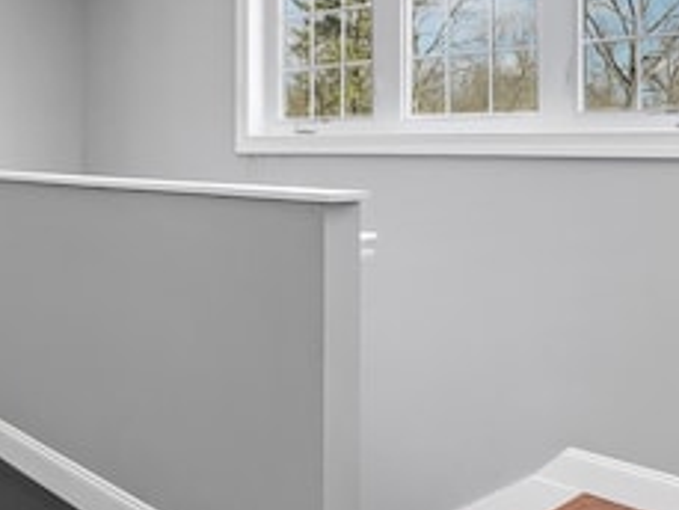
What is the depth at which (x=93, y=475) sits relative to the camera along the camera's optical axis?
8.90 ft

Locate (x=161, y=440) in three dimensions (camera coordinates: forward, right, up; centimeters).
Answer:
(244, -49, -49)

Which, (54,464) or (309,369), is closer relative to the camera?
(309,369)

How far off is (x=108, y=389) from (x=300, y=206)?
39.9 inches

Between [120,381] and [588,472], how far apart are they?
58.6 inches

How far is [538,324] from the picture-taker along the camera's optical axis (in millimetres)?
3054

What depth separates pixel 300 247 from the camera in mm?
1990

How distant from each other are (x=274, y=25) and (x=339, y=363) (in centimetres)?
249

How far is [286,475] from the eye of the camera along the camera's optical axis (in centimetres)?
209

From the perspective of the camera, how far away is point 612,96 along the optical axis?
2937 millimetres

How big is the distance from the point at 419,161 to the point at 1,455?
184cm

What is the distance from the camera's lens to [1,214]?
10.1 feet

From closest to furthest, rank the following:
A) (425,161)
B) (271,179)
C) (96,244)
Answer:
(96,244), (425,161), (271,179)

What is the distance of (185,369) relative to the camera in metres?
2.34

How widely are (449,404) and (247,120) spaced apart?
161 centimetres

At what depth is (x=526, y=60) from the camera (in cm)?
314

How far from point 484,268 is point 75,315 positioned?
1.39 m

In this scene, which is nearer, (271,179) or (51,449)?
(51,449)

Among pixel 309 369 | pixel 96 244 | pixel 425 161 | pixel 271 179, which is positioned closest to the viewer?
pixel 309 369

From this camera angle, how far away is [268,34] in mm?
4111

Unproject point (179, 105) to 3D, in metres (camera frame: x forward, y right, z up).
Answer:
(4.50, -0.84, 0.78)

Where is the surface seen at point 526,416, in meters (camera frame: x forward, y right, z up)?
(3.11, 0.60, -0.52)
